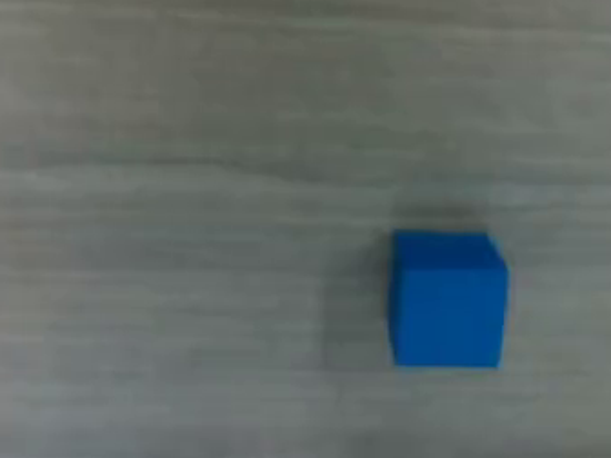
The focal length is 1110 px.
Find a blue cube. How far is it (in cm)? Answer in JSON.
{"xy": [450, 277], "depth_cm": 25.7}
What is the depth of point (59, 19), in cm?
26.0
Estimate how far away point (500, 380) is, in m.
0.297
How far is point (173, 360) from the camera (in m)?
0.291
